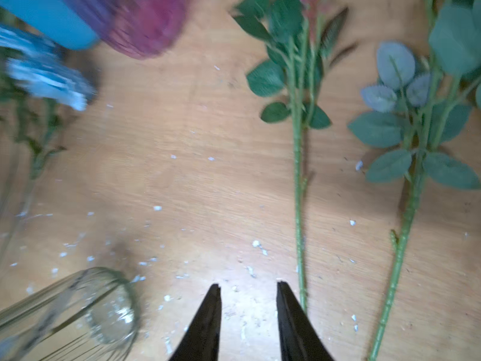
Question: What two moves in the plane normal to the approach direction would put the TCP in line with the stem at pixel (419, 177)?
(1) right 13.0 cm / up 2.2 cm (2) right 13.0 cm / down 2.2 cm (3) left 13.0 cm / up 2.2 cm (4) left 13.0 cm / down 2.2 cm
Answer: 1

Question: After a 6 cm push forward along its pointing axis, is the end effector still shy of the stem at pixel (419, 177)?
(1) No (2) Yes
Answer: 2

